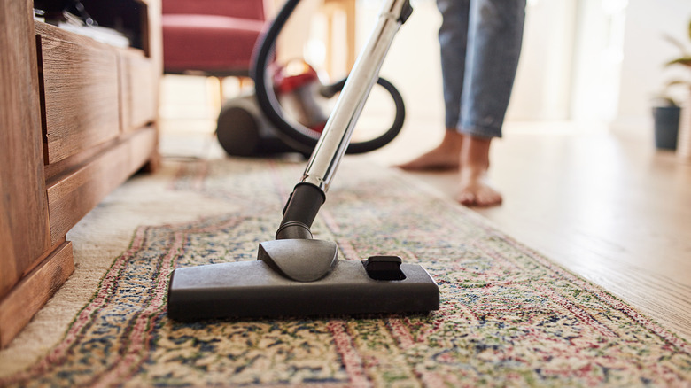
> Would you say the vacuum wheel at pixel column 237, row 132 or the wooden drawer at pixel column 77, row 92 is farther from the camera?
the vacuum wheel
> The vacuum wheel at pixel column 237, row 132 width? Roughly is fine. Spell it out.
thirteen centimetres
> Please compute the straight-line distance between the wooden drawer at pixel column 77, row 92 and the vacuum wheel at pixel column 237, row 132. Roughly is fine. Spell it out.
ninety centimetres
